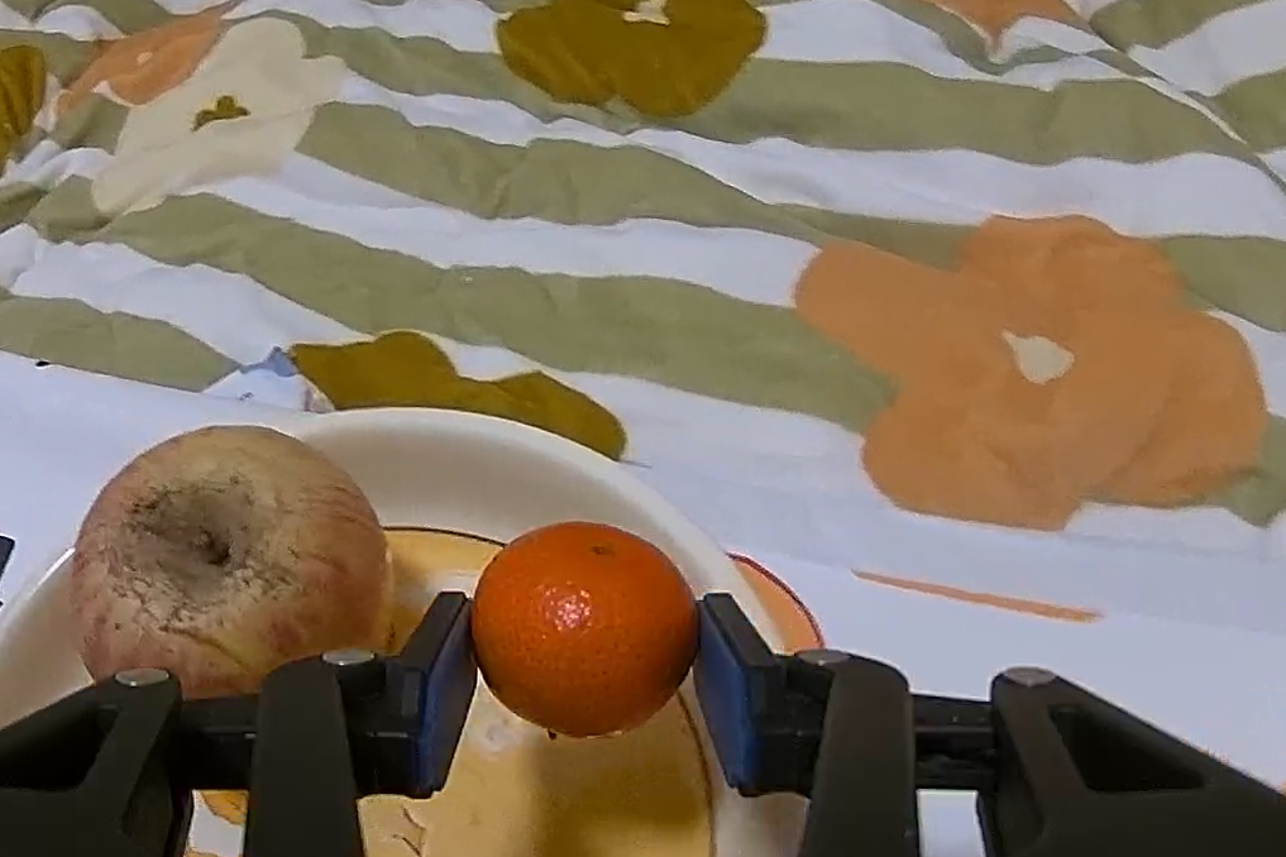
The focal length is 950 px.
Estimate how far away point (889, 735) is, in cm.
7.9
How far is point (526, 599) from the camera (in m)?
0.131
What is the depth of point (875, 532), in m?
0.245
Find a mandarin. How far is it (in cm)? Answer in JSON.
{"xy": [586, 627], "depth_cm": 12.7}
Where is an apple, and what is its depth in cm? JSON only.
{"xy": [234, 553], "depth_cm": 17.1}
